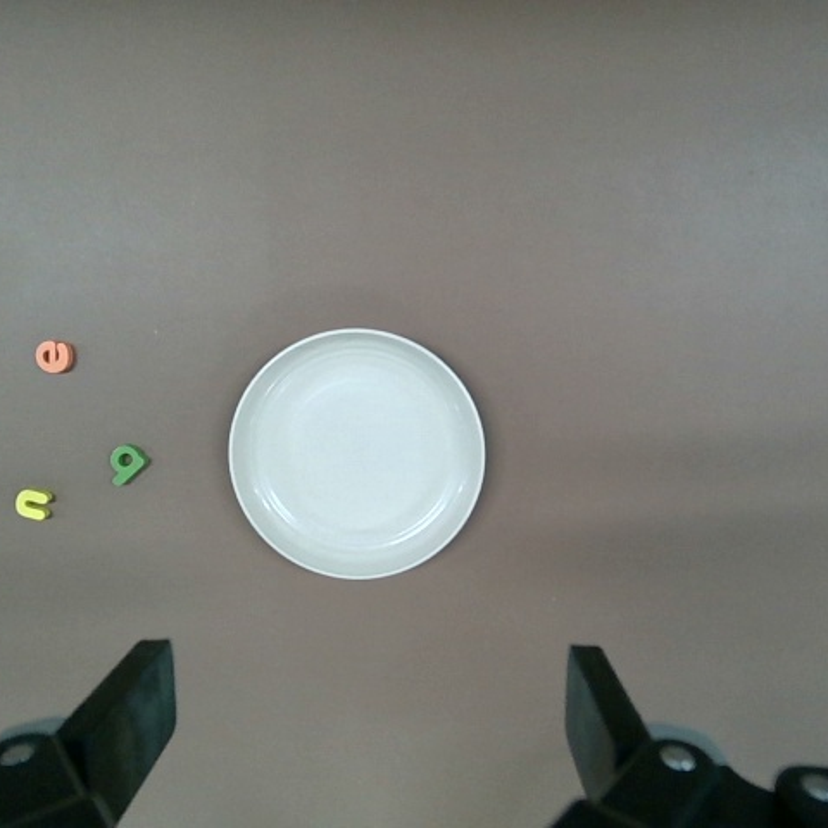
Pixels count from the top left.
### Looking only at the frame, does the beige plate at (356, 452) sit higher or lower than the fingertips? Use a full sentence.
The beige plate at (356, 452) is higher in the frame.

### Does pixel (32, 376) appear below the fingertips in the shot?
No.

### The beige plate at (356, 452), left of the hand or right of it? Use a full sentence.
The beige plate at (356, 452) is positioned to the gripper's left.

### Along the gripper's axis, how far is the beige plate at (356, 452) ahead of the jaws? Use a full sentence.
Measured along the approach axis, the fingertips are short of the beige plate at (356, 452) by 37.6 cm.

